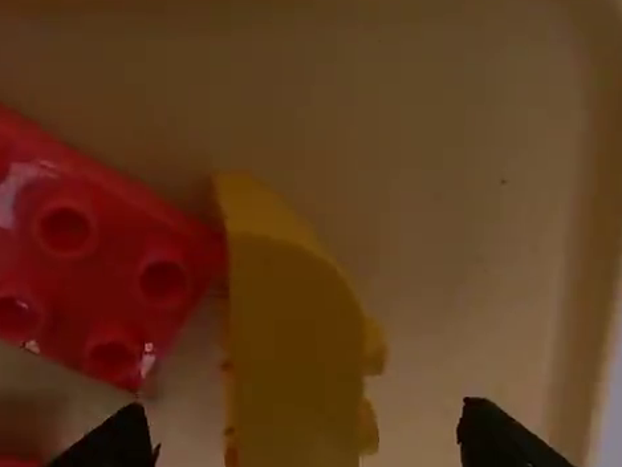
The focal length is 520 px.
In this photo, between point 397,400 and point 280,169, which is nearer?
point 280,169

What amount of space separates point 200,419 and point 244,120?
0.208ft

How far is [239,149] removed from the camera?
0.094 metres

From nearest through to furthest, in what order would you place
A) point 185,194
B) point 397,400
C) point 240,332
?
point 240,332 < point 185,194 < point 397,400

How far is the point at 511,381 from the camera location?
127mm

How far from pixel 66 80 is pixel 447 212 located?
7.5 cm

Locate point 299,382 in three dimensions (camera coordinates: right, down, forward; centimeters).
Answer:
(-0.2, 2.2, 7.6)

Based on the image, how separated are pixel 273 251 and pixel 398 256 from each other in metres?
0.043

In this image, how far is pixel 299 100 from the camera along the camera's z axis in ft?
0.307

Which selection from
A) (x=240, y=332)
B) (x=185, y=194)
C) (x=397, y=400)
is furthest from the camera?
(x=397, y=400)

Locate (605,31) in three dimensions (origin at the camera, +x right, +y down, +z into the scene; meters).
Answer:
(0.057, -0.039, 0.101)

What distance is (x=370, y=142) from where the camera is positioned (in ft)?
0.325

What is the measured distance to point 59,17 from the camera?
0.265 feet

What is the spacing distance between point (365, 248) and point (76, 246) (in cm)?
5.4

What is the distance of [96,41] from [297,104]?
0.114ft

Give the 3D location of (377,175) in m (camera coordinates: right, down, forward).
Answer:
(0.013, -0.011, 0.102)

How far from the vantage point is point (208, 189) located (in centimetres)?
9.5

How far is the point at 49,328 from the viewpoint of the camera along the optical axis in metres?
0.084

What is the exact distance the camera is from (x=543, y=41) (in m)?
0.100

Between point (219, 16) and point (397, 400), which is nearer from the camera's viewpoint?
point (219, 16)

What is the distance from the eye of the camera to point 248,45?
0.291ft

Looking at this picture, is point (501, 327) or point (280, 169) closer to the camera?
point (280, 169)
